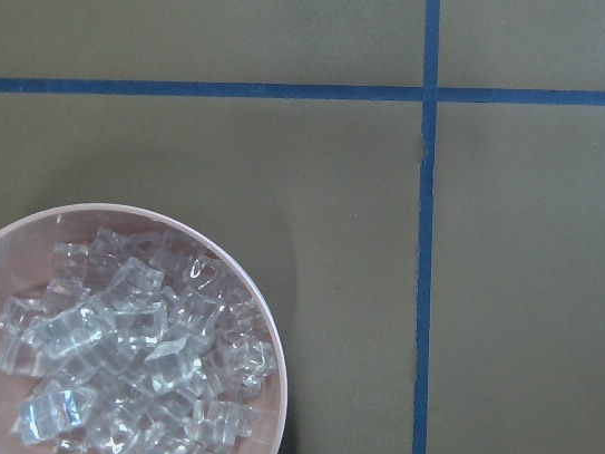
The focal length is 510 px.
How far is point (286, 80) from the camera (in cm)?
36.5
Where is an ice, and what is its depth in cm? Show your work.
Pixel: (51, 413)
Edge pixels: (52, 393), (63, 431)
Apparent size = sqrt((63 - 52)^2 + (431 - 393)^2) = 40 px
Actual size ≈ 2.4 cm
Distance from the camera = focal length * actual size / apparent size = 510 * 2.4 / 40 = 30.6 cm
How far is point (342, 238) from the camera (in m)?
0.369
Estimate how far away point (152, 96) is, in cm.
36.5
